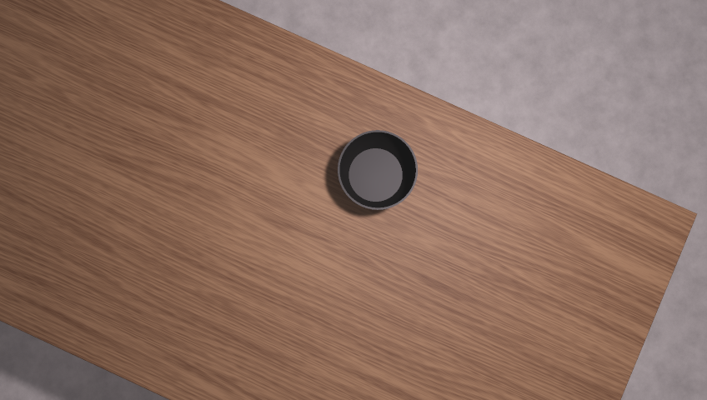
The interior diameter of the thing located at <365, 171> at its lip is 12 cm.
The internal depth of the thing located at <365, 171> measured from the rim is 8 cm.
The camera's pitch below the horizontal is 86°.
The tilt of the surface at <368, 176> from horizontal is 0°.
